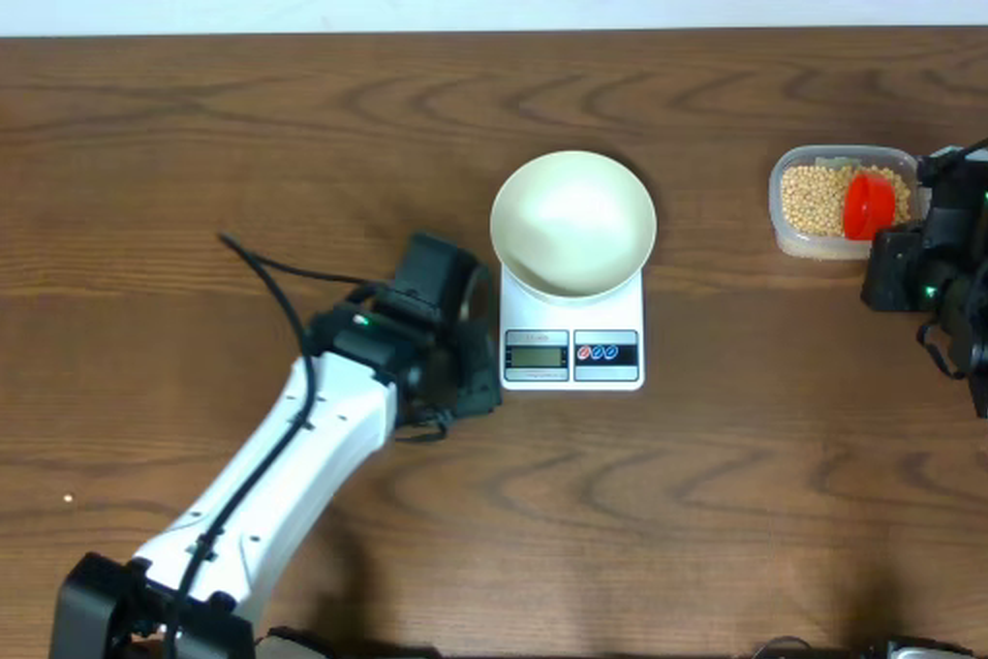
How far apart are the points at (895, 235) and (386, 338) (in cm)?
41.1
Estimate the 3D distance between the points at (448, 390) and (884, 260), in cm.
36.2
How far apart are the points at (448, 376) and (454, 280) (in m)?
0.08
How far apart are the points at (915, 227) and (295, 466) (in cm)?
52.7
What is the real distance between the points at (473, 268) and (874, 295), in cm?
32.8
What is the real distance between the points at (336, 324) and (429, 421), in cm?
19.8
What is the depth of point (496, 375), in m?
0.74
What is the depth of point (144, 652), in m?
0.47
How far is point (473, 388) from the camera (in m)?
0.74
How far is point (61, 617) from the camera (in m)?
0.42
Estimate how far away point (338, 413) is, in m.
0.52
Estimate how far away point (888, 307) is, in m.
0.72
